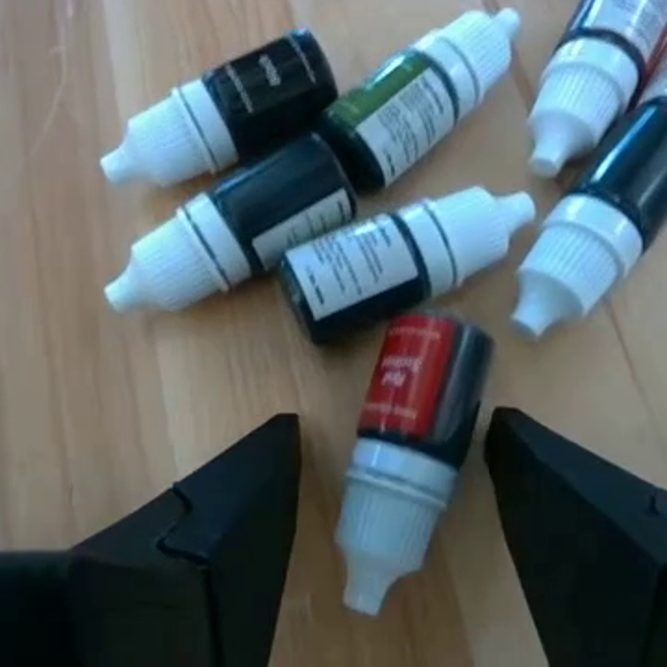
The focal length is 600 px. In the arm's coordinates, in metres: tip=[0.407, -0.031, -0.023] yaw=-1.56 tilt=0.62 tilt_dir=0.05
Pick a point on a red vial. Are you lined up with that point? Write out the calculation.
Red vial: at (414, 417)
Spot straight below the gripper: (400, 444)
Offset right in the image: about 0.000 m
Offset up in the image: about 0.001 m
Image right, in the arm's axes = (cos(yaw), sin(yaw)) = (cos(-1.56), sin(-1.56)) = (0.011, -1.000)
Image up, in the arm's axes = (-sin(yaw), cos(yaw)) = (1.000, 0.011)
Move = offset right * image right + offset up * image up = 0.000 * (0.011, -1.000) + 0.001 * (1.000, 0.011) = (0.001, 0.000) m
Goal = tip + move = (0.407, -0.031) + (0.001, 0.000) = (0.408, -0.031) m
Length of the move = sqrt(0.001^2 + 0.000^2) = 0.001 m
Lined up (within 0.02 m)? 0.001 < 0.02, so yes
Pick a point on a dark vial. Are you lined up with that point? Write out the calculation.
Dark vial: at (397, 262)
Spot straight below the gripper: (400, 444)
Offset right in the image: about -0.002 m
Offset up in the image: about 0.025 m
Image right, in the arm's axes = (cos(yaw), sin(yaw)) = (cos(-1.56), sin(-1.56)) = (0.011, -1.000)
Image up, in the arm's axes = (-sin(yaw), cos(yaw)) = (1.000, 0.011)
Move = offset right * image right + offset up * image up = -0.002 * (0.011, -1.000) + 0.025 * (1.000, 0.011) = (0.025, 0.002) m
Goal = tip + move = (0.407, -0.031) + (0.025, 0.002) = (0.432, -0.029) m
Length of the move = sqrt(0.025^2 + 0.002^2) = 0.025 m
Lined up (within 0.02 m)? 0.025 >= 0.02, so no
